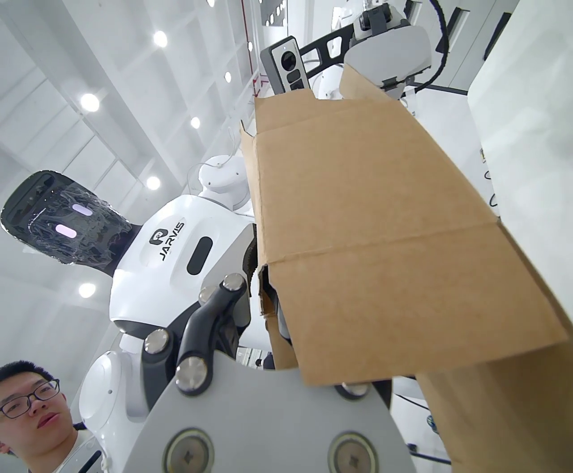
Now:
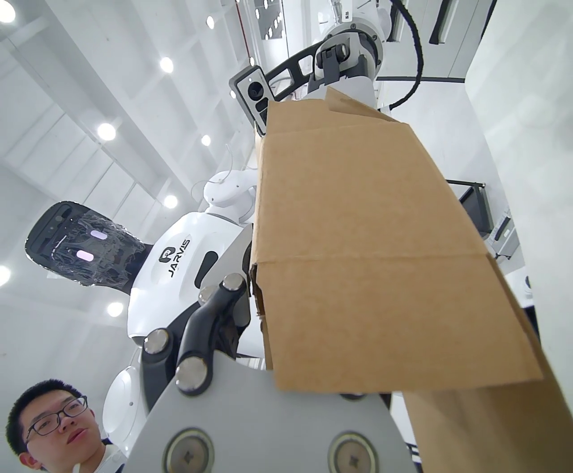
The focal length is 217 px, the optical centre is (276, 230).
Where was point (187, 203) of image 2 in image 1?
[171, 186]
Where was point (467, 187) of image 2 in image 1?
hidden
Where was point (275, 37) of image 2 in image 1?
[276, 25]
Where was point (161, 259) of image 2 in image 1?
[151, 240]
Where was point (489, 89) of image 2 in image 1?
[492, 103]
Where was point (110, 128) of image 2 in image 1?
[94, 99]
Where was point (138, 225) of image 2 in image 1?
[118, 204]
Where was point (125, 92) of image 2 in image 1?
[113, 63]
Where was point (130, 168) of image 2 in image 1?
[113, 144]
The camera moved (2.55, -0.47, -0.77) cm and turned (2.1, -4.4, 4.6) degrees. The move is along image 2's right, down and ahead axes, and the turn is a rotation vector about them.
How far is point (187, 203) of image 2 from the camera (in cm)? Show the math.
In image 1: (171, 186)
Lens distortion: small
Corrected for the turn = (171, 186) rotated by (-2.1, 4.4, -4.6) degrees = (189, 203)
Shift in x = 189 - 187 = 2 px, too small to triangulate
Depth ≈ 463.6 cm
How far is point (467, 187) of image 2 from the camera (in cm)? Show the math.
In image 1: hidden, so can't triangulate
Depth ≈ 145.4 cm
